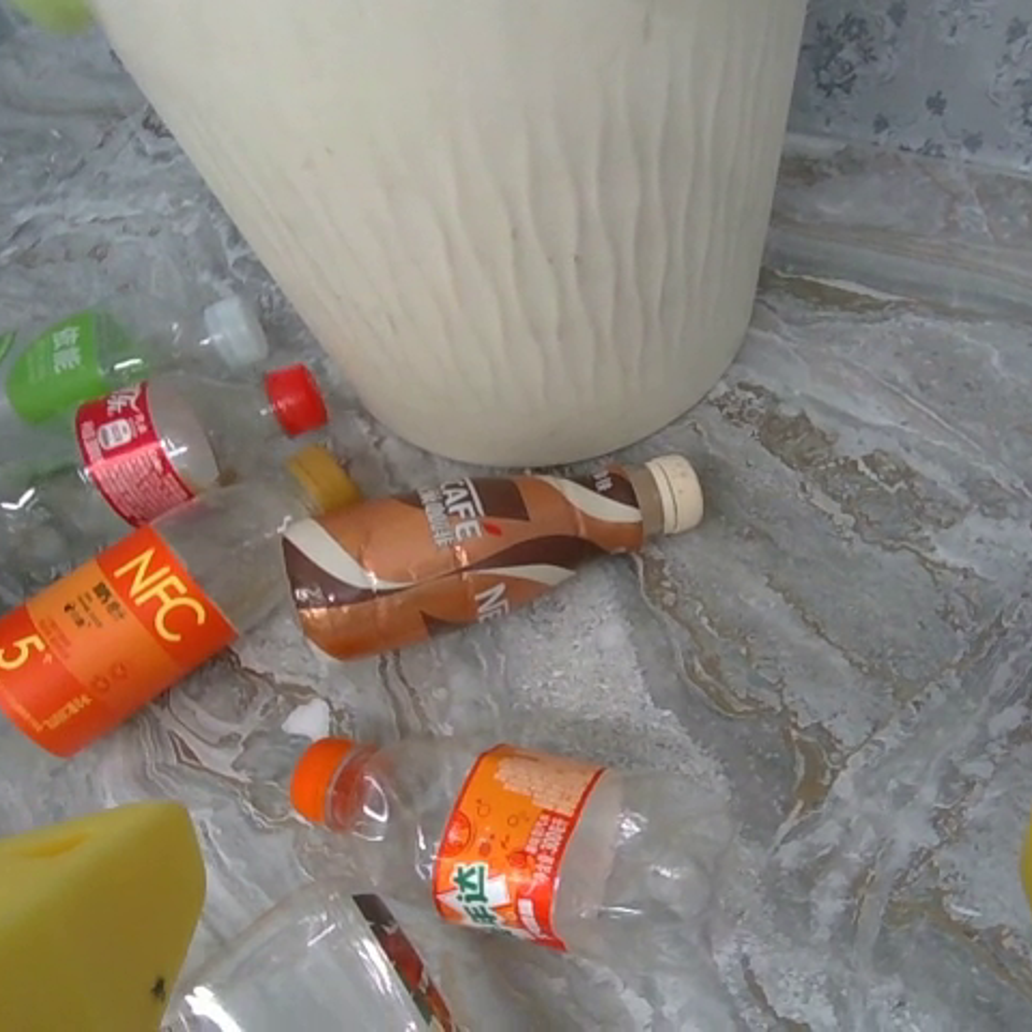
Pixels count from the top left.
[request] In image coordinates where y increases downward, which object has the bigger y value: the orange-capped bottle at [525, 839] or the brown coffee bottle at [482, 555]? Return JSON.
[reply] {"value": "the orange-capped bottle"}
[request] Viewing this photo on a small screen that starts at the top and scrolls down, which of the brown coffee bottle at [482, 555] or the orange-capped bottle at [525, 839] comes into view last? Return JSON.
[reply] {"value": "the orange-capped bottle"}
